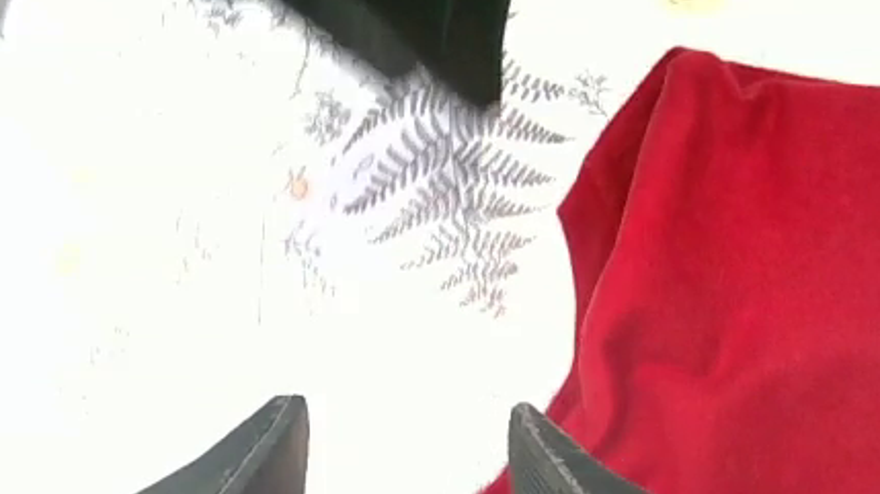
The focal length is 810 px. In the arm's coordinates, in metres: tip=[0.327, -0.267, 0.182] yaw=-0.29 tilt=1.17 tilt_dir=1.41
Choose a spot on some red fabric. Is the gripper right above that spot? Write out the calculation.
Red fabric: at (827, 273)
Going straight down, the gripper lands at: (538, 482)
Error right in the image ≈ 0.102 m
Error up in the image ≈ 0.062 m
Image right, in the arm's axes = (cos(yaw), sin(yaw)) = (cos(-0.29), sin(-0.29)) = (0.958, -0.286)
Image up, in the arm's axes = (-sin(yaw), cos(yaw)) = (0.286, 0.958)
Move = error right × image right + error up × image up = 0.102 × (0.958, -0.286) + 0.062 × (0.286, 0.958) = (0.115, 0.030) m
Target = tip + move = (0.327, -0.267) + (0.115, 0.030) = (0.442, -0.237) m
Distance to move = √(0.115² + 0.030²) = 0.119 m
Lined up (within 0.02 m)? 0.119 ≥ 0.02, so no
